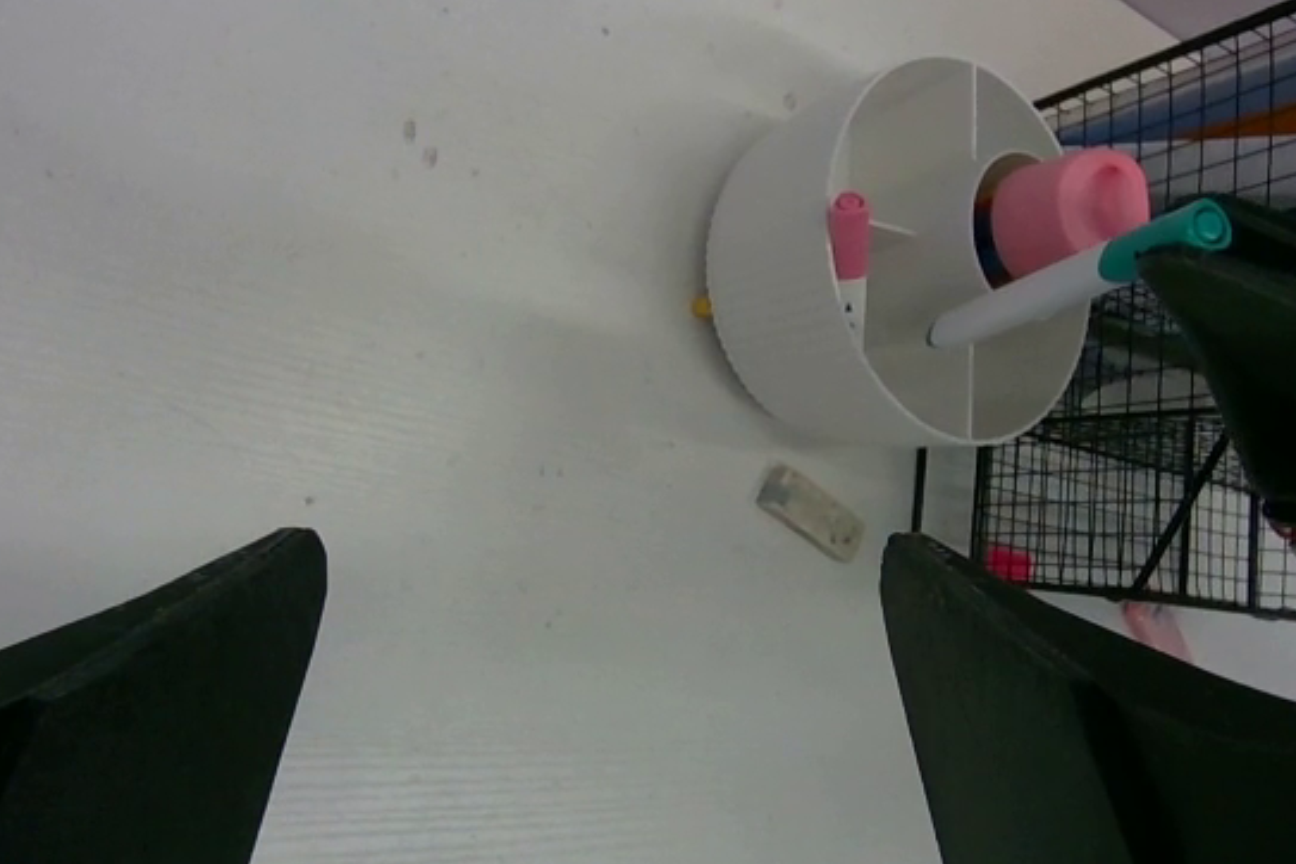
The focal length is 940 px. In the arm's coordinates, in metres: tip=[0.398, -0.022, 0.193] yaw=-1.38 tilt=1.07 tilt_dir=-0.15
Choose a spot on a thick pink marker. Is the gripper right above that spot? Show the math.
Thick pink marker: at (1068, 199)
Going straight down, the gripper lands at: (322, 538)
Gap right in the image ≈ 0.192 m
Gap up in the image ≈ 0.105 m
Image right, in the arm's axes = (cos(yaw), sin(yaw)) = (cos(-1.38), sin(-1.38)) = (0.190, -0.982)
Image up, in the arm's axes = (-sin(yaw), cos(yaw)) = (0.982, 0.190)
Move = gap right × image right + gap up × image up = 0.192 × (0.190, -0.982) + 0.105 × (0.982, 0.190) = (0.140, -0.169) m
Target = tip + move = (0.398, -0.022) + (0.140, -0.169) = (0.538, -0.191) m
Distance to move = √(0.140² + (-0.169)²) = 0.219 m
Lined up (within 0.02 m)? 0.219 ≥ 0.02, so no
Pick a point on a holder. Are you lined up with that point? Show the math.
Holder: at (810, 313)
Going straight down, the gripper lands at: (322, 538)
Gap right in the image ≈ 0.146 m
Gap up in the image ≈ 0.078 m
Image right, in the arm's axes = (cos(yaw), sin(yaw)) = (cos(-1.38), sin(-1.38)) = (0.190, -0.982)
Image up, in the arm's axes = (-sin(yaw), cos(yaw)) = (0.982, 0.190)
Move = gap right × image right + gap up × image up = 0.146 × (0.190, -0.982) + 0.078 × (0.982, 0.190) = (0.104, -0.129) m
Target = tip + move = (0.398, -0.022) + (0.104, -0.129) = (0.502, -0.151) m
Distance to move = √(0.104² + (-0.129)²) = 0.166 m
Lined up (within 0.02 m)? 0.166 ≥ 0.02, so no
